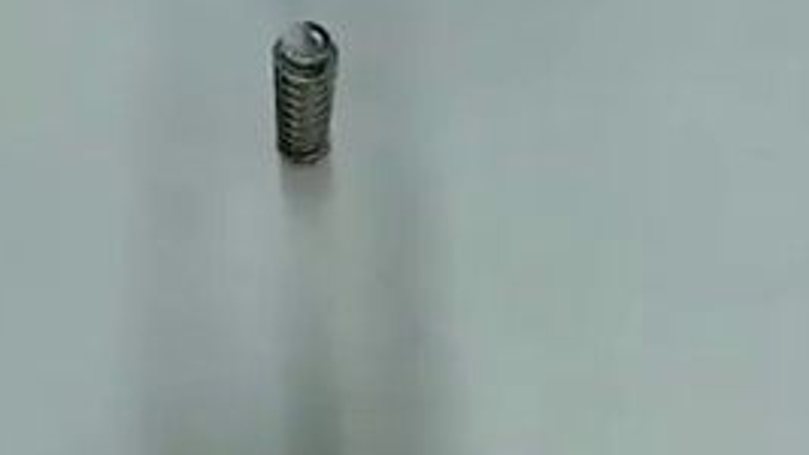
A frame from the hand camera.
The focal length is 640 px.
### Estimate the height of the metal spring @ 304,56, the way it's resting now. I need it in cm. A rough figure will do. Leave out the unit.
6

